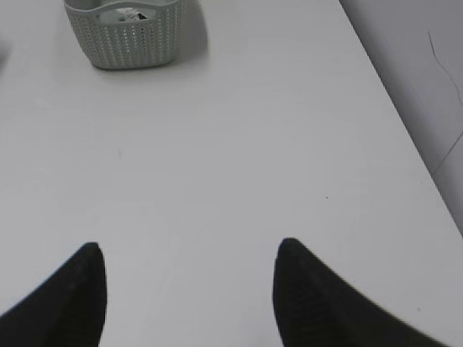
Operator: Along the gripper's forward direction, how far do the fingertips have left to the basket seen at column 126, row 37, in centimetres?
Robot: 42.4 centimetres
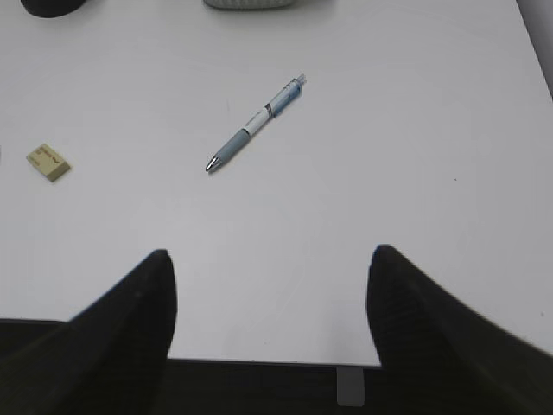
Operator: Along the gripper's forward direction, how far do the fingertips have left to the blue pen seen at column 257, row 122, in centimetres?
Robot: 29.0 centimetres
